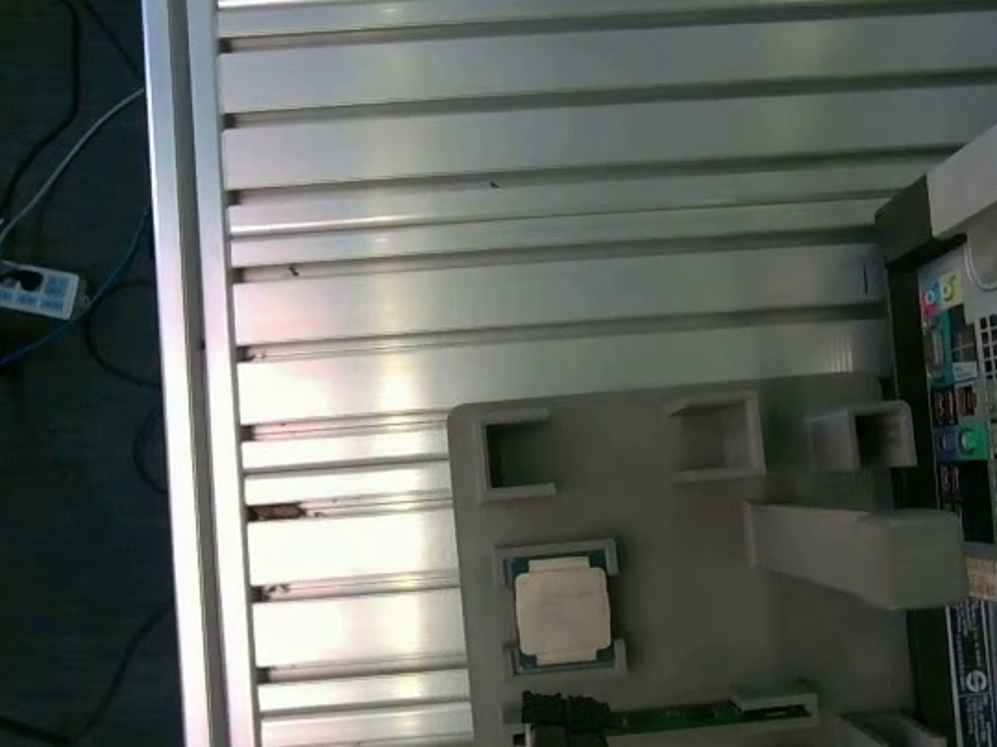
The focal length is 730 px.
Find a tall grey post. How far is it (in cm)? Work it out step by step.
Location: (853, 550)
Edge pixels: (854, 596), (857, 511)
Span in pixels = sqrt((857 - 854)^2 + (596 - 511)^2) = 85 px
Real span ≈ 2.9 cm
Depth = focal length * real span / span in pixels = 730 * 2.9 / 85 = 24.9 cm
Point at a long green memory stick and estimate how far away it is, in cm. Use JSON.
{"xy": [689, 710], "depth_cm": 35.0}
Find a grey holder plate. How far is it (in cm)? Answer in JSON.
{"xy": [670, 513], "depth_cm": 35.8}
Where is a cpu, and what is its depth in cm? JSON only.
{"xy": [561, 611], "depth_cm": 34.0}
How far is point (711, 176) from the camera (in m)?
0.372
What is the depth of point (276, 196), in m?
0.367
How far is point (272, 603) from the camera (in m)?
0.358
